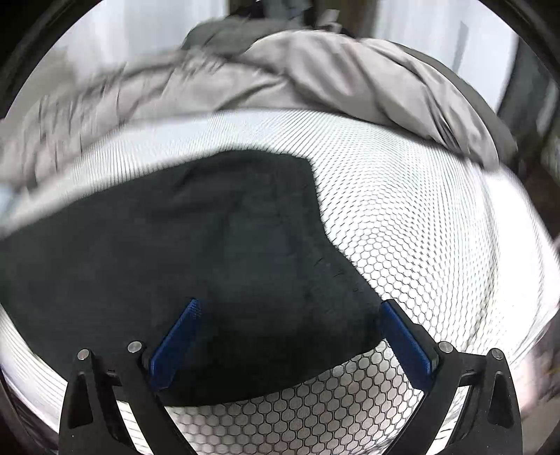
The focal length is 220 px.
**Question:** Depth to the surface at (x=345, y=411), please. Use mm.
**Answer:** Estimated at 97 mm.

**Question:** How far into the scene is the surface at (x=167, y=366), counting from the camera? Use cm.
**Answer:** About 6.2 cm.

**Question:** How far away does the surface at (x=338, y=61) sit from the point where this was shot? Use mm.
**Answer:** It's about 306 mm away.

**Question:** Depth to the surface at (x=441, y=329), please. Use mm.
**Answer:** Roughly 139 mm.

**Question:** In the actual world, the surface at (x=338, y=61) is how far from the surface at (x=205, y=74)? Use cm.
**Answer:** They're about 31.8 cm apart.

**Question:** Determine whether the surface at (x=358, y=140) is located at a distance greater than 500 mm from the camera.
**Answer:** No

